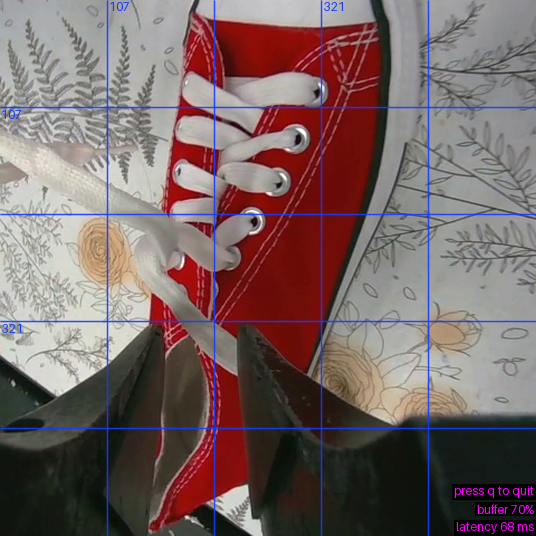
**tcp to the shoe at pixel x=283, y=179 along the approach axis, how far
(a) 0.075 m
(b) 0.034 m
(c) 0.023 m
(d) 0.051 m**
d

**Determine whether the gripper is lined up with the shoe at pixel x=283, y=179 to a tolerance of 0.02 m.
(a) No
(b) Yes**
a

